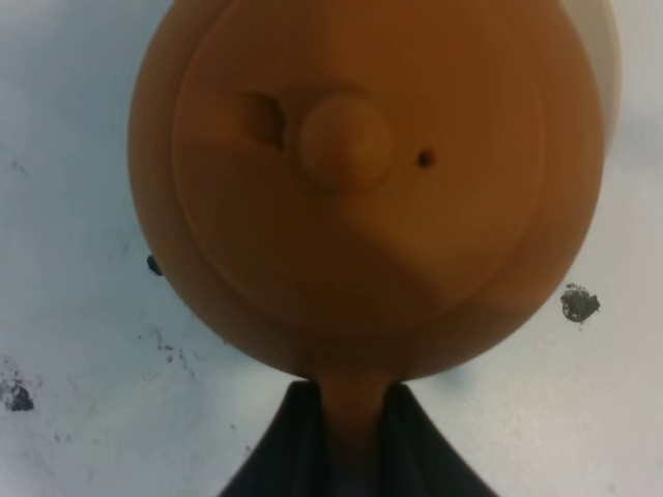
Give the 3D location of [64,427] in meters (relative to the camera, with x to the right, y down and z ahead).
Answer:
(-0.077, 0.052, 0.183)

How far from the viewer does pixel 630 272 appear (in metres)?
0.166

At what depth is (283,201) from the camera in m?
0.096

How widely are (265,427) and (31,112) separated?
108 millimetres

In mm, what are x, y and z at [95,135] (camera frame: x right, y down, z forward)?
(-64, -30, 174)

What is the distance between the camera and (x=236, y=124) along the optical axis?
96mm

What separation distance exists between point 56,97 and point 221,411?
98mm

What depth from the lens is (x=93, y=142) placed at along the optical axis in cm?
17.4

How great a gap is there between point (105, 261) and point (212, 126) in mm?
95

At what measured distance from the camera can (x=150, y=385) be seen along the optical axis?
180mm

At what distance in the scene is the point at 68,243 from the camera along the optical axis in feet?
0.583

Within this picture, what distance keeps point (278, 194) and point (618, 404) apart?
0.123 m

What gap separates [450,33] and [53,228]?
0.130m

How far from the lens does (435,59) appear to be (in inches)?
3.64

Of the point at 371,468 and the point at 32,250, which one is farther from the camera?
the point at 32,250

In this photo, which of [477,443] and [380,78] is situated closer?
[380,78]

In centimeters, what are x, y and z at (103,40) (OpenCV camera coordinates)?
(-6.1, -5.5, 17.1)

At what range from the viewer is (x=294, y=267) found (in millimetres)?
96

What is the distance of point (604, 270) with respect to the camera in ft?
0.545

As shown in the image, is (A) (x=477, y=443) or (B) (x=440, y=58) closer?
(B) (x=440, y=58)
